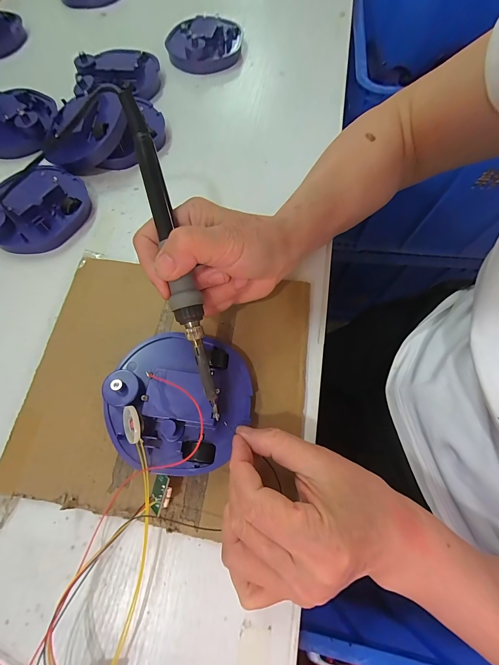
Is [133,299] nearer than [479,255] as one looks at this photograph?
Yes

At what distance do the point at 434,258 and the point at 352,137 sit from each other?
2.015 ft

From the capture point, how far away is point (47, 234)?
0.287 metres

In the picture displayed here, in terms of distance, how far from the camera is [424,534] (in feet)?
0.563

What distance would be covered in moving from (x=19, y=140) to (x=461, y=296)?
544 mm

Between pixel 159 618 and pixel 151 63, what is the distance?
60.4cm

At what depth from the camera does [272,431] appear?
186 millimetres

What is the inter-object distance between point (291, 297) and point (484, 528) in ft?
0.845

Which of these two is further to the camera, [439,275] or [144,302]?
[439,275]

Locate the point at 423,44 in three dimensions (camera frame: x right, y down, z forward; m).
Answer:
(0.410, -0.682, 0.786)

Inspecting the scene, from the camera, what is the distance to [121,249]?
0.980 feet

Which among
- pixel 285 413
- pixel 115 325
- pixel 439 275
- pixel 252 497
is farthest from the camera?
pixel 439 275

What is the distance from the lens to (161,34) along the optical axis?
0.756m

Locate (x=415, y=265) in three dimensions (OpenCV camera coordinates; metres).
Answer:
(0.425, -0.167, 0.807)

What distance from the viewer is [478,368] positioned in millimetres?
233

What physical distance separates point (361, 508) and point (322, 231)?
0.200 metres

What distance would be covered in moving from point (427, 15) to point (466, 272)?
0.598 meters

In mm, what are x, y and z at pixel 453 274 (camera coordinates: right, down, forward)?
(537, -145, 834)

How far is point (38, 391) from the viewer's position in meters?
0.226

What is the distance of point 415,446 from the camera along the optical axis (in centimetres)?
29.7

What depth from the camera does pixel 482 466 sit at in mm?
251

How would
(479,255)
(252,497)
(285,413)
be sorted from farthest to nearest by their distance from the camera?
(479,255) → (285,413) → (252,497)

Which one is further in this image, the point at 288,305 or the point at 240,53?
the point at 240,53
